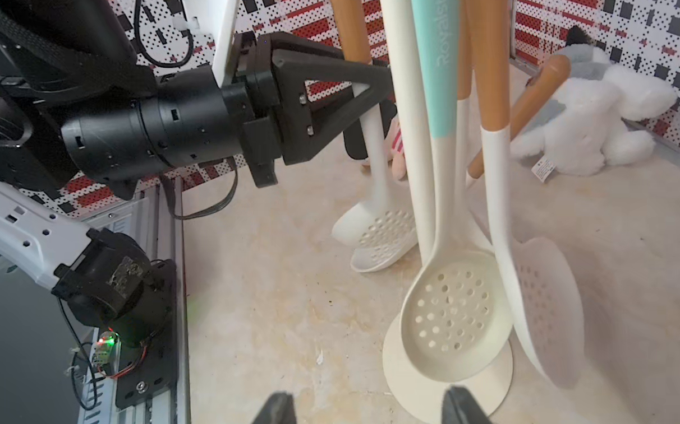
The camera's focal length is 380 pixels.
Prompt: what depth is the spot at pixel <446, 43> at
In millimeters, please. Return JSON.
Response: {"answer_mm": 162}

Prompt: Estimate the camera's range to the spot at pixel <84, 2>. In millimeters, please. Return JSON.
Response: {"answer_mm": 200}

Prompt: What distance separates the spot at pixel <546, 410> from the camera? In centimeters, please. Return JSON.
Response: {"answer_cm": 35.9}

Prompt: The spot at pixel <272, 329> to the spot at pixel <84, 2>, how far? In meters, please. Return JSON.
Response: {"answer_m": 0.385}

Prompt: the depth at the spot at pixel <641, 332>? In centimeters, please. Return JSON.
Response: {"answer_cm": 38.0}

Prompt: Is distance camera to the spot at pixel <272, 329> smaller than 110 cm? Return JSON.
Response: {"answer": true}

